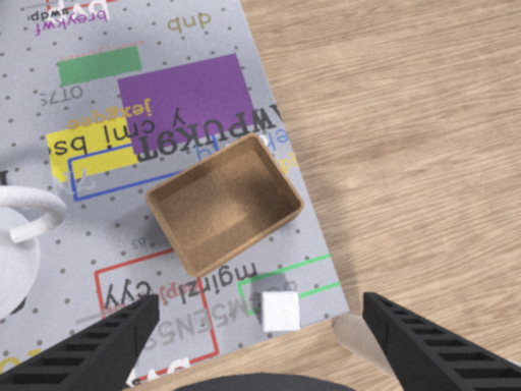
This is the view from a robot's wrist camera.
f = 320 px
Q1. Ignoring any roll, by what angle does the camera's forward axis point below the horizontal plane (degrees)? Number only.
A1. 75

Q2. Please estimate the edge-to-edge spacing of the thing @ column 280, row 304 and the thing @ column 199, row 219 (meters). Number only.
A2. 0.029

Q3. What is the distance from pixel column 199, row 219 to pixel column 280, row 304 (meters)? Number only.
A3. 0.080

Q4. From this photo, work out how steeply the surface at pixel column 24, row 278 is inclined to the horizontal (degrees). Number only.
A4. 90

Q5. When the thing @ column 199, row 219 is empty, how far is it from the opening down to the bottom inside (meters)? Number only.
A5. 0.025

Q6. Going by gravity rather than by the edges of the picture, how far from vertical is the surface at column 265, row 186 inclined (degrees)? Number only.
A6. 90

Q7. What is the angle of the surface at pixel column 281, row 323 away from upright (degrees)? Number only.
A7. 89

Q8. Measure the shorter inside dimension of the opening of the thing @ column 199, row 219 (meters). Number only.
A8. 0.059

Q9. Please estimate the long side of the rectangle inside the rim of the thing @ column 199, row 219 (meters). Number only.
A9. 0.081

